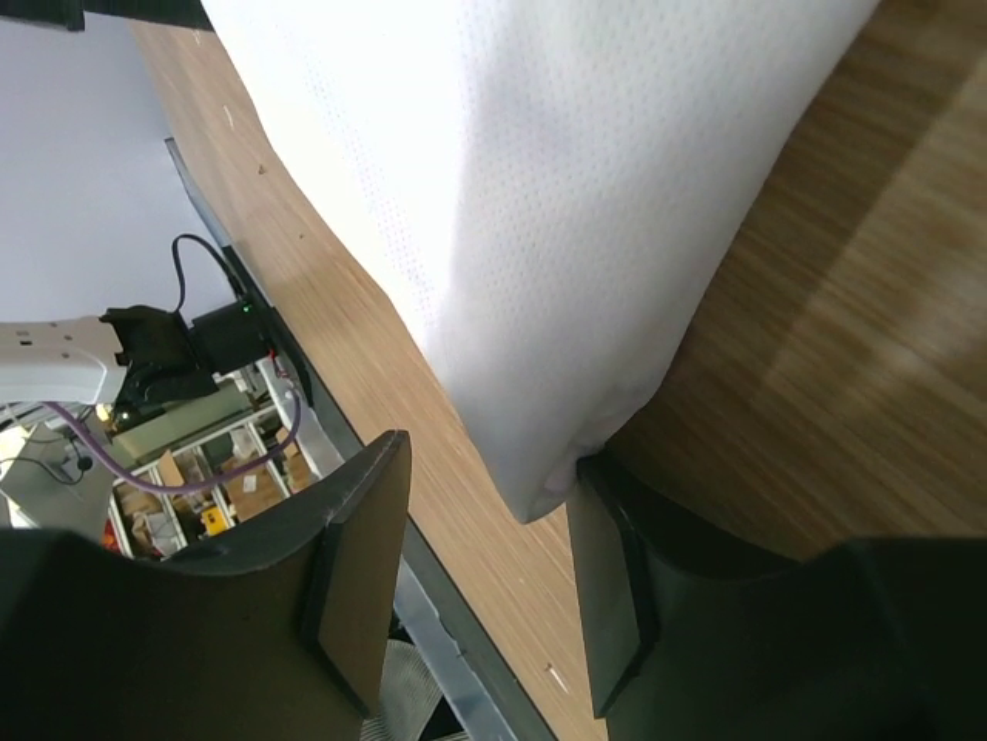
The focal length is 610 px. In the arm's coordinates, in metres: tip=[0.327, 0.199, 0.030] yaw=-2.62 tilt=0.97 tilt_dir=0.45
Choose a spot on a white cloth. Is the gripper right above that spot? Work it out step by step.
White cloth: at (540, 169)
Where the gripper would land: (549, 407)
Error right in the image ≈ 0.014 m
Error up in the image ≈ 0.078 m
Image right, in the arm's axes = (cos(yaw), sin(yaw)) = (cos(-2.62), sin(-2.62)) = (-0.867, -0.498)
Image up, in the arm's axes = (-sin(yaw), cos(yaw)) = (0.498, -0.867)
Move = error right * image right + error up * image up = 0.014 * (-0.867, -0.498) + 0.078 * (0.498, -0.867) = (0.027, -0.075) m
Target = tip + move = (0.327, 0.199) + (0.027, -0.075) = (0.354, 0.124) m
Length of the move = sqrt(0.027^2 + (-0.075)^2) = 0.080 m
Lined up (within 0.02 m)? 0.080 >= 0.02, so no
